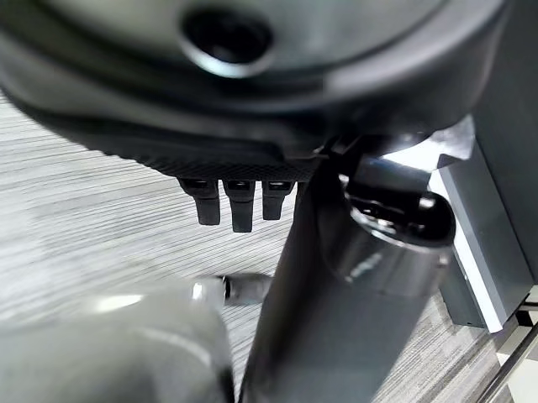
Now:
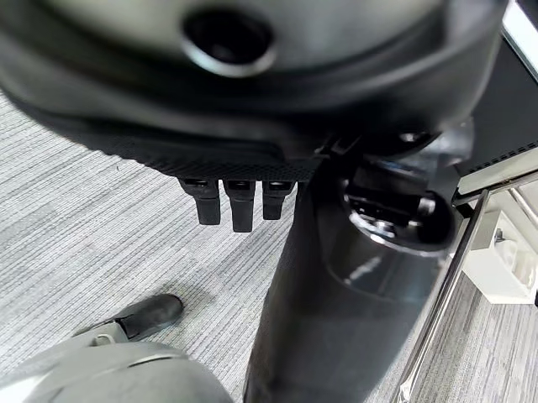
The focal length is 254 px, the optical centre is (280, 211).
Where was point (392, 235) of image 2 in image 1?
on the gripper
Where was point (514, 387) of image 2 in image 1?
out of view
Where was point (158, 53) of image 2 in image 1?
on the gripper
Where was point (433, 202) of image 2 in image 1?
on the gripper
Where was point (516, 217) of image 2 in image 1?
out of view
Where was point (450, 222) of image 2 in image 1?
on the gripper
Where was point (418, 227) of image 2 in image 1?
on the gripper
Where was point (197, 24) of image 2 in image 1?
on the gripper
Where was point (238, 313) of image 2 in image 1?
hidden
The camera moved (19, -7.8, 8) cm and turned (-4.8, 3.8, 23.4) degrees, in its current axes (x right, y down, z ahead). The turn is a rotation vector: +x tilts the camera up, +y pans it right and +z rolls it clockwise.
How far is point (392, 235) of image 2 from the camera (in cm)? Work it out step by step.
In image 1: it moves with the camera, so can't triangulate
Depth by eye ≈ 6.6 cm
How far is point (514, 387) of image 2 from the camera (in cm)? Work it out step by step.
In image 1: out of view, so can't triangulate
Depth by eye ≈ 98.1 cm
